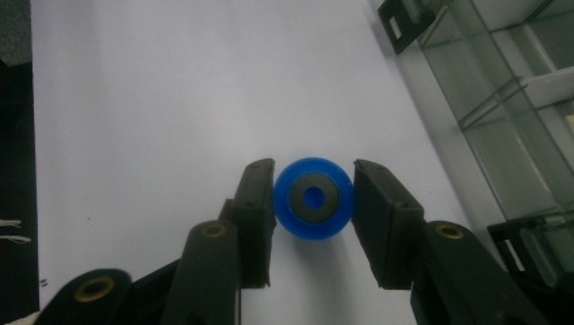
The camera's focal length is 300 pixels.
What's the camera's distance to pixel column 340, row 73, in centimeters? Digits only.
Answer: 15.0
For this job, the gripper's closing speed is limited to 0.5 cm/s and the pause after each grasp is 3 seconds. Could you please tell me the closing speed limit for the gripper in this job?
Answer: 0.5 cm/s
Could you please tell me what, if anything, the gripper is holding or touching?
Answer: A round blue and grey object
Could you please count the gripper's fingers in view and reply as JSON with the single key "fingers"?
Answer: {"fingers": 2}
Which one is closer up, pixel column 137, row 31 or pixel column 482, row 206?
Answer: pixel column 482, row 206
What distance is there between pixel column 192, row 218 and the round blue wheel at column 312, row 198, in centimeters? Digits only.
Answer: 6.5
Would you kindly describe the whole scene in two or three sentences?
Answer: Two dark gripper fingers meet around a round blue object with a grey ring and a blue centre, above a plain white surface. Clear containers with dark latches or handles are at the upper right. A dark area with some pale strands is at the left edge.
